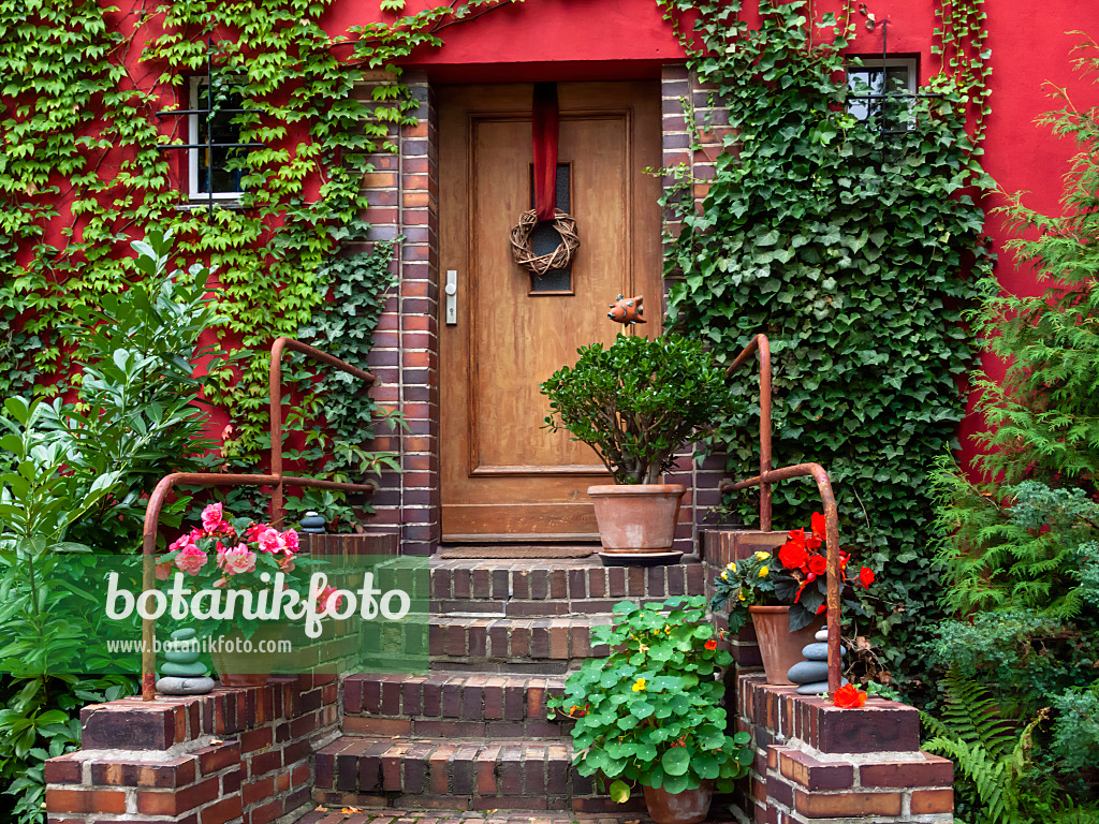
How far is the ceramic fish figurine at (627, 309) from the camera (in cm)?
402.0
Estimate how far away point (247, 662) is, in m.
2.996
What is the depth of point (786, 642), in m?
2.897
